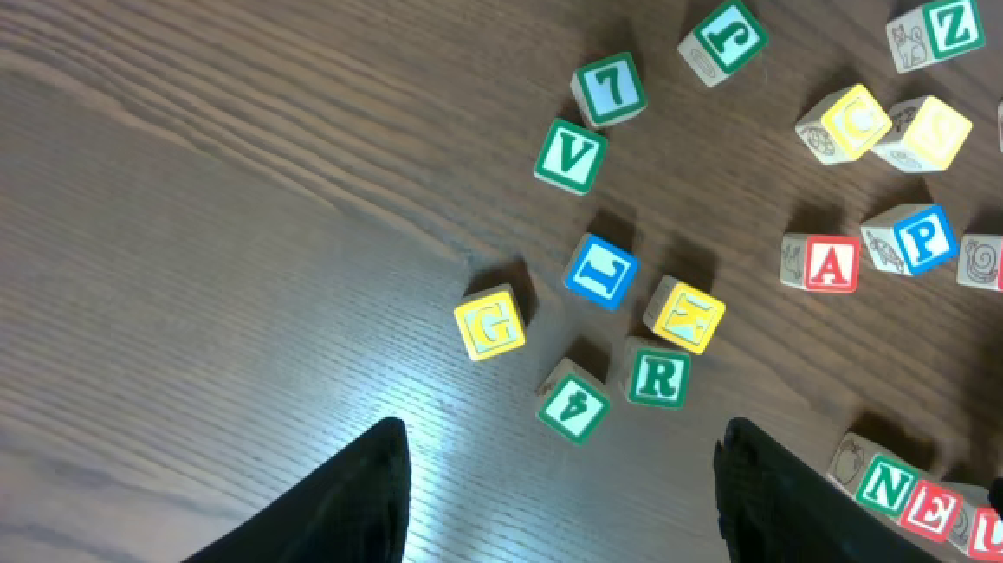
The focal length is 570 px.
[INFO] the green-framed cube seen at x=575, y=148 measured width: 3 cm
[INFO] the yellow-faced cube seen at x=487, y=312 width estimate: 3 cm
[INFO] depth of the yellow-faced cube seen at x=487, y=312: 29 cm
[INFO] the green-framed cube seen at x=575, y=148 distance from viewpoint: 29 cm
